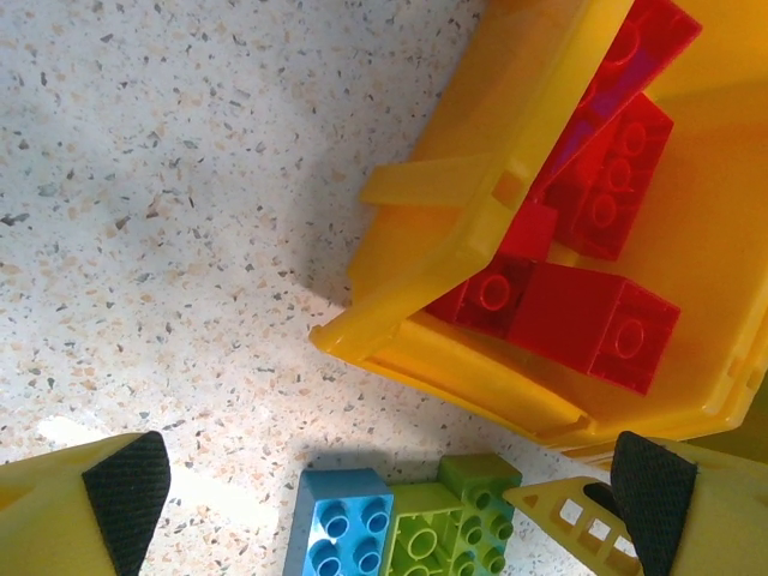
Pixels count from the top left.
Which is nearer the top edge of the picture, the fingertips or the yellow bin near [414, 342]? the yellow bin near [414, 342]
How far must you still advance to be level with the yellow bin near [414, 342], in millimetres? 49
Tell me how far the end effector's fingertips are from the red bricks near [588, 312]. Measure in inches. 3.4
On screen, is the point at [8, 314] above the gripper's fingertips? yes
